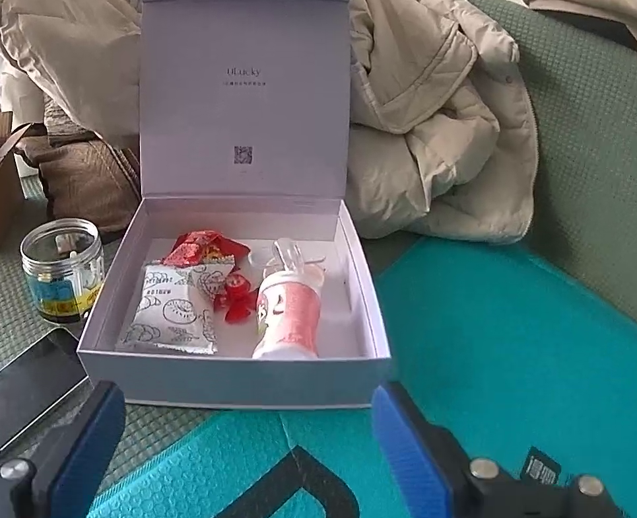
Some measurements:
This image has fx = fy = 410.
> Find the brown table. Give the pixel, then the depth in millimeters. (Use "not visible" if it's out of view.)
not visible
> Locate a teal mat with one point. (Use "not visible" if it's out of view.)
(549,380)
